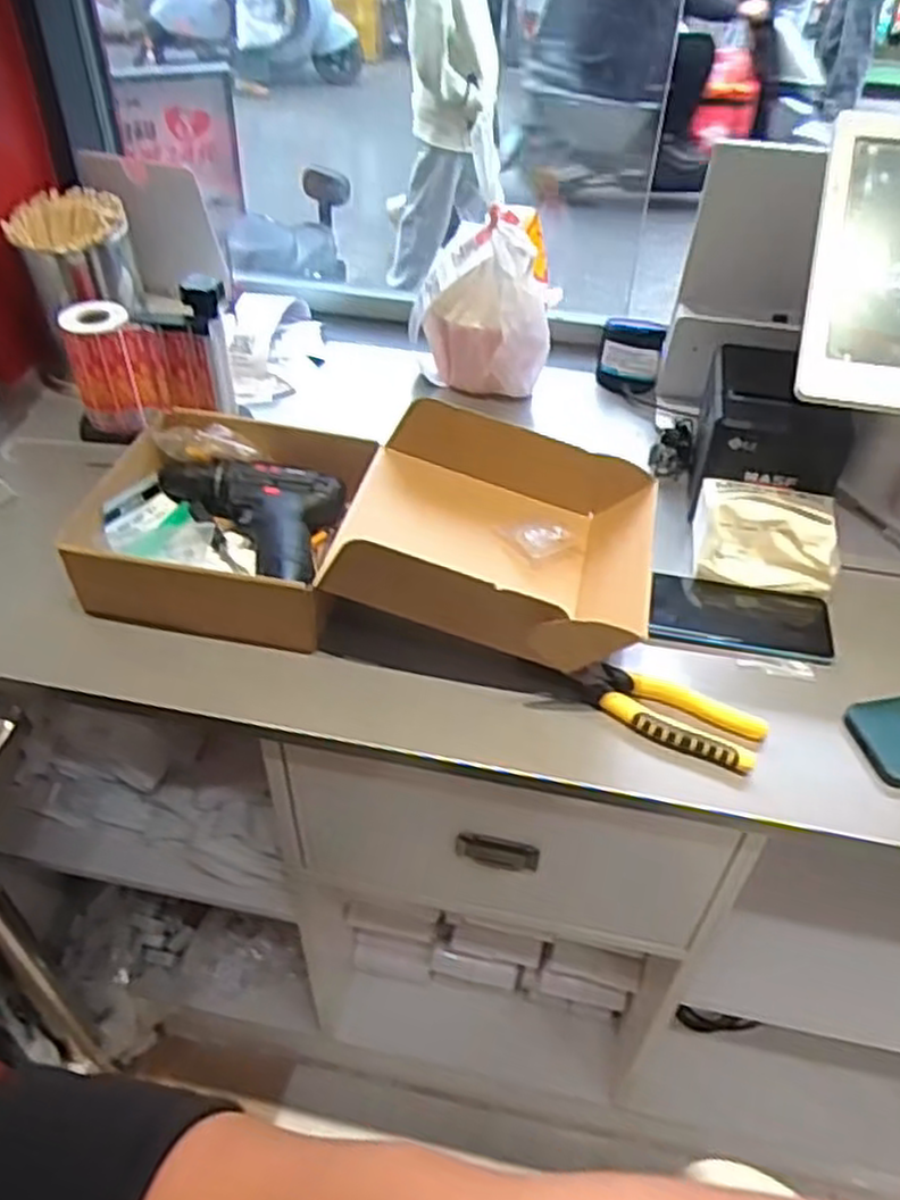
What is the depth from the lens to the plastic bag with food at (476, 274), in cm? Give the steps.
Edges: (496, 150), (423, 372)
Real span across the view ≈ 26.3 cm
Span in pixels = √((496 − 423)² + (372 − 150)²) = 234 px
Focal length ≈ 870 px
Depth = focal length × real span / span in pixels = 870 × 26.3 / 234 = 97.8 cm
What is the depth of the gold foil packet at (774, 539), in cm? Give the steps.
Edges: (692, 539), (838, 539)
Real span across the view ≈ 13.3 cm
Span in pixels = 838 − 692 = 146 px
Depth = focal length × real span / span in pixels = 870 × 13.3 / 146 = 79.3 cm
